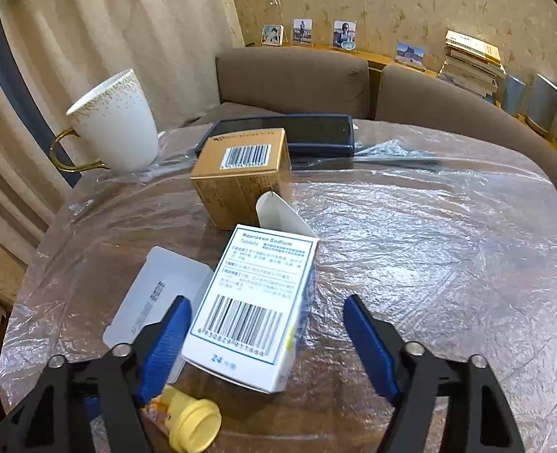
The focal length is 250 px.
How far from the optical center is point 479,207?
168mm

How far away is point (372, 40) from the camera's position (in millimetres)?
868

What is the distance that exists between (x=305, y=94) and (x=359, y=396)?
1174 mm

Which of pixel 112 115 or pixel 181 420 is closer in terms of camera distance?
pixel 181 420

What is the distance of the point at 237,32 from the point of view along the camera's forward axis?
1.245 metres

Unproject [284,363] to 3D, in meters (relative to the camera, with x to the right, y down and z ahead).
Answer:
(0.003, 0.061, 0.099)

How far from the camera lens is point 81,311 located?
0.161 meters

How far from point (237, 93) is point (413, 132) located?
1.329 meters

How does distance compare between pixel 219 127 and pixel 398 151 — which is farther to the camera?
pixel 219 127

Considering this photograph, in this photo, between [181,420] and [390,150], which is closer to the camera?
[181,420]

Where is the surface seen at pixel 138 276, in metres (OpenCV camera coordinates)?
(-0.095, 0.033, 0.147)

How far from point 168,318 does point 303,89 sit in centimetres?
117.3

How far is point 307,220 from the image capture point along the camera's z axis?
7.27 inches

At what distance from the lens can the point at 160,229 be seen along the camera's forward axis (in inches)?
7.93

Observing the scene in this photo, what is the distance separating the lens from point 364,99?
0.929 metres

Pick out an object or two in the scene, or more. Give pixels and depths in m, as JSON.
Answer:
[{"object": "yellow cup", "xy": [192, 426], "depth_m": 0.084}, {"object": "white medicine box", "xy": [253, 314], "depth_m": 0.103}, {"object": "dark phone", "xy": [309, 131], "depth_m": 0.229}]

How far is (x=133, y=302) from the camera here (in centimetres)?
13.6

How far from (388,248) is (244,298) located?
4.22 inches
